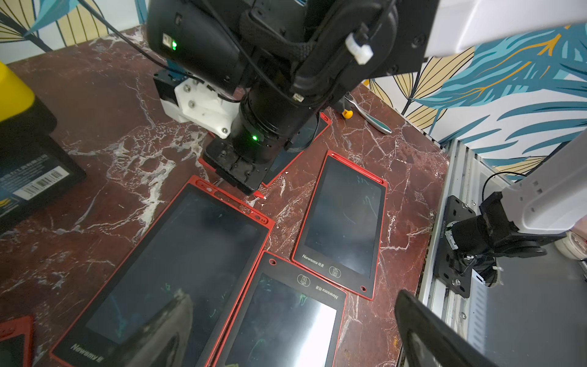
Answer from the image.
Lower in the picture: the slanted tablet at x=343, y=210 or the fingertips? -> the fingertips
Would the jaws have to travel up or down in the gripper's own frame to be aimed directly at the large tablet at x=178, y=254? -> down
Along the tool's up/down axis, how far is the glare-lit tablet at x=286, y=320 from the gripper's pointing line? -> down: 18.8 cm
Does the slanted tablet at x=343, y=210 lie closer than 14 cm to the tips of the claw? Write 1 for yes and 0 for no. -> 0
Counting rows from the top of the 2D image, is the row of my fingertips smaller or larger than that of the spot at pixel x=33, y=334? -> smaller
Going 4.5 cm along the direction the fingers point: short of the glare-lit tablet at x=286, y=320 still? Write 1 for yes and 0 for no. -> 1
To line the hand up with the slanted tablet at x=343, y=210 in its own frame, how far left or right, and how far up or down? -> right: 9.2 cm and down: 12.3 cm
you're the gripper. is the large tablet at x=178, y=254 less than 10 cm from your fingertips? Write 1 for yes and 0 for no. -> 0
